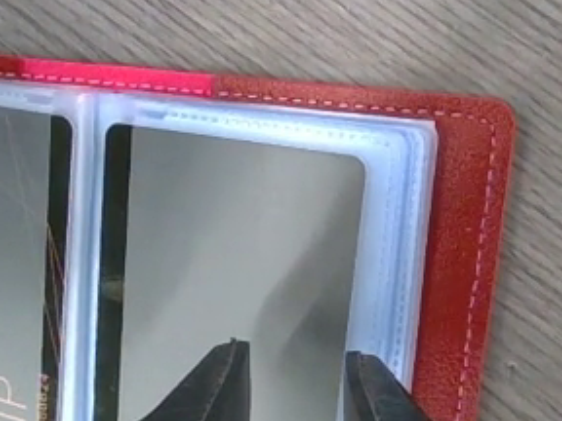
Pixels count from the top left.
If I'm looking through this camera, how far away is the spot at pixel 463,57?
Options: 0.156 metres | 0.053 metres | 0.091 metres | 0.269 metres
0.156 metres
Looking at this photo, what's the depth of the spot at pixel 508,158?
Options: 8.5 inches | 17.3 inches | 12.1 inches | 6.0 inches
6.0 inches
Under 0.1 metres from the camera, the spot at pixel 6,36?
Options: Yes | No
No
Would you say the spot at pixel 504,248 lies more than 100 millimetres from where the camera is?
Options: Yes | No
Yes
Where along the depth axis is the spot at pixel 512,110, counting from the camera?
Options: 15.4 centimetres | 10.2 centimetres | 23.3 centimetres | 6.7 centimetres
15.4 centimetres
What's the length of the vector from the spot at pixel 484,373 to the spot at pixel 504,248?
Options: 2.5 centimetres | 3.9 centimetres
2.5 centimetres
